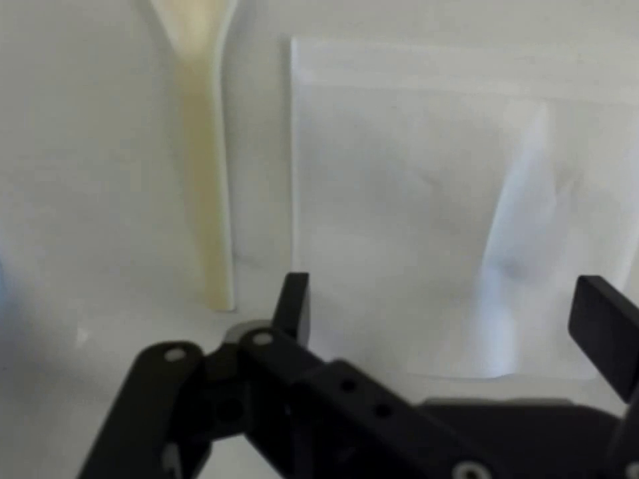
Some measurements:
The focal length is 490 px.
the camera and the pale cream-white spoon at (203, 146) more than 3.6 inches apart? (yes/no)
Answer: yes
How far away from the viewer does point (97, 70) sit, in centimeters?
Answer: 15.9 centimeters or so.
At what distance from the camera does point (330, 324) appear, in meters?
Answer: That's 0.191 meters.
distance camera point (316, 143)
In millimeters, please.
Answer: About 162 millimeters from the camera.
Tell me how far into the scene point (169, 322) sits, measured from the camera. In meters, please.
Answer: Looks like 0.196 meters.
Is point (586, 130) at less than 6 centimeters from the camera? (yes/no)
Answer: no
